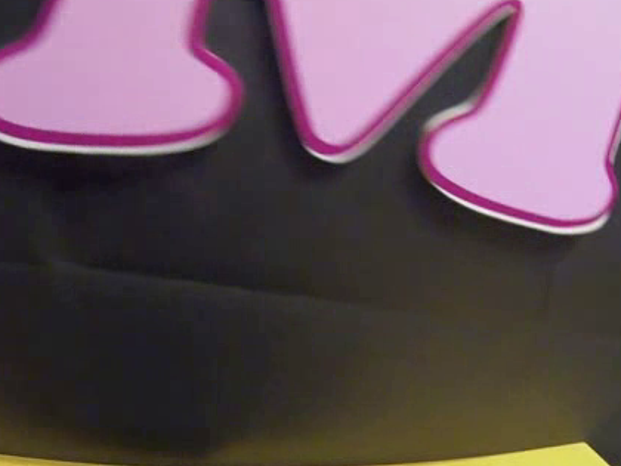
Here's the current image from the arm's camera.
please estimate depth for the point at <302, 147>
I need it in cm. 21.4 cm
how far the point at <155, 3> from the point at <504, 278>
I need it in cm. 26.0 cm
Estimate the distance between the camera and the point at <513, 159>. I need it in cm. 24.0 cm
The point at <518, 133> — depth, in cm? 23.3 cm
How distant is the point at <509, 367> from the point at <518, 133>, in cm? 21.9 cm
